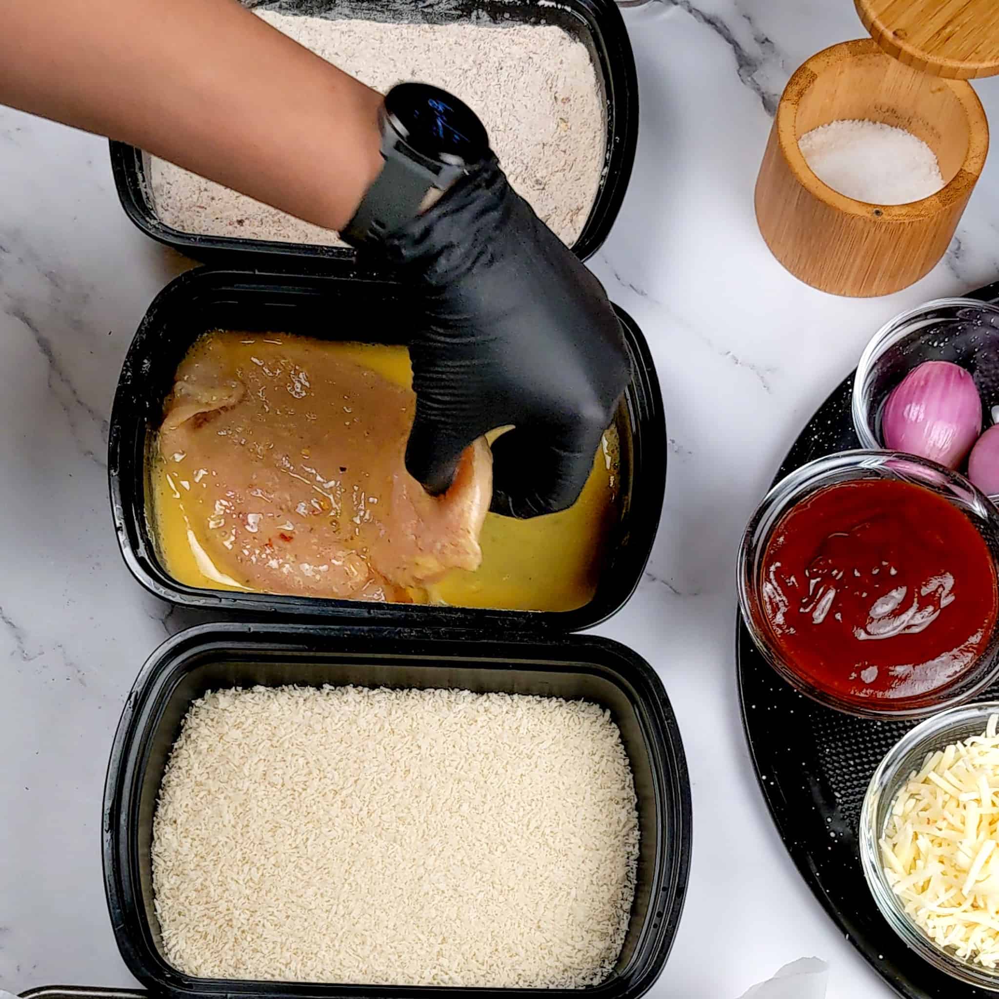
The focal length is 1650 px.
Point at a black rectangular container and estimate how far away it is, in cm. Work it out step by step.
Position in the image: (348, 321)
Endpoints: (120, 381), (655, 516)
Span in the image = √((655 − 120)² + (516 − 381)²) = 552 px
Real span ≈ 22.0 cm
Distance from the camera = focal length × real span ÷ span in the image = 1650 × 22.0 ÷ 552 = 65.8 cm
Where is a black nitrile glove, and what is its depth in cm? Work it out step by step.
Position in the image: (506, 346)
Endpoints: (469, 178), (545, 510)
Span in the image = √((545 − 469)² + (510 − 178)²) = 341 px
Real span ≈ 11.8 cm
Distance from the camera = focal length × real span ÷ span in the image = 1650 × 11.8 ÷ 341 = 57.1 cm
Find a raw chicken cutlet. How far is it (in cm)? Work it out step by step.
Position in the image: (312, 473)
Endpoints: (174, 389), (476, 567)
Span in the image = √((476 − 174)² + (567 − 389)²) = 351 px
Real span ≈ 14.5 cm
Distance from the camera = focal length × real span ÷ span in the image = 1650 × 14.5 ÷ 351 = 68.2 cm
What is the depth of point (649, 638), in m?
0.68
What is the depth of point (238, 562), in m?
0.68
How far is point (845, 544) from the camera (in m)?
0.62
